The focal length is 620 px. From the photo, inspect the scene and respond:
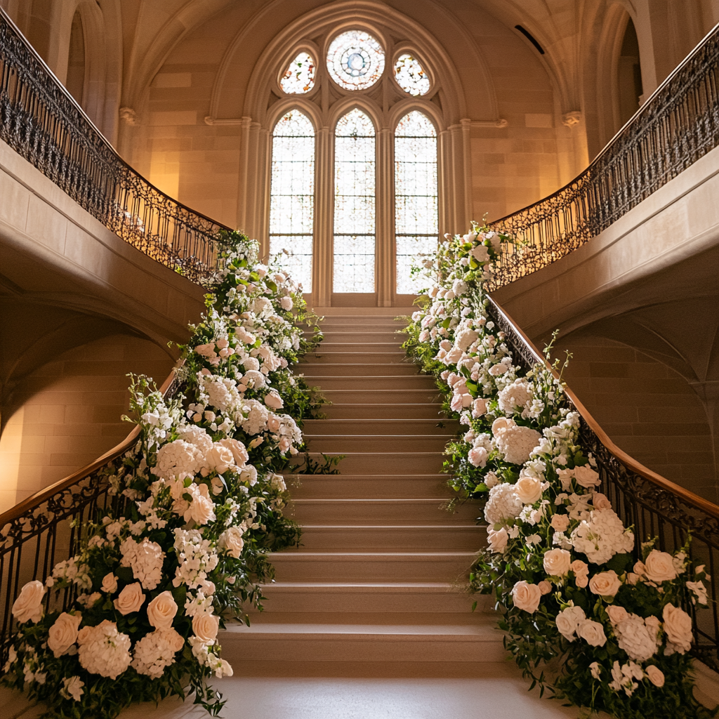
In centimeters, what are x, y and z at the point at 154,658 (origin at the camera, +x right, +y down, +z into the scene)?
(-89, 131, 273)

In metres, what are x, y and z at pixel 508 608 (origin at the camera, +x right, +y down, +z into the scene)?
(0.78, 1.30, 3.28)

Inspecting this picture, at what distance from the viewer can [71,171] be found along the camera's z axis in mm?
5934

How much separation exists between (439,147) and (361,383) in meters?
6.64

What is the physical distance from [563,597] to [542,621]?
0.17 m

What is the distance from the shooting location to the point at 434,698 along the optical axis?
2.87 meters

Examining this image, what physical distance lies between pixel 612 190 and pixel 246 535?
559 cm

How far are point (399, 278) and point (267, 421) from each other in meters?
7.10

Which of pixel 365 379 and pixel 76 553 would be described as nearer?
pixel 76 553

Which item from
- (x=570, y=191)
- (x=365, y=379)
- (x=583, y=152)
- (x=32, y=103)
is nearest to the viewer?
(x=32, y=103)

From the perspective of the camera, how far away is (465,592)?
359 centimetres

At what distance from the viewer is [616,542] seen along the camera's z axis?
2.95 m

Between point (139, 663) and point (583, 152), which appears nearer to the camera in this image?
point (139, 663)

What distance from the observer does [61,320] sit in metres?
7.79

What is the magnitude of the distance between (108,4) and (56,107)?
5.68 metres

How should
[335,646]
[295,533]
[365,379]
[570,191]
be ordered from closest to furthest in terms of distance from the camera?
[335,646], [295,533], [365,379], [570,191]

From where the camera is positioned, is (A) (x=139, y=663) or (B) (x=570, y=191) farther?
(B) (x=570, y=191)

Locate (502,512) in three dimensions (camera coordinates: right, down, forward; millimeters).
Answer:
(795, 850, 3479)

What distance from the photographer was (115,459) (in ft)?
11.2

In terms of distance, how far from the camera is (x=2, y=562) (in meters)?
2.72

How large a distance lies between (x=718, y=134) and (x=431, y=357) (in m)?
3.12

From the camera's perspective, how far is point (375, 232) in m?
11.3

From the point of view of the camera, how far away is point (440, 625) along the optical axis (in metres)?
3.42
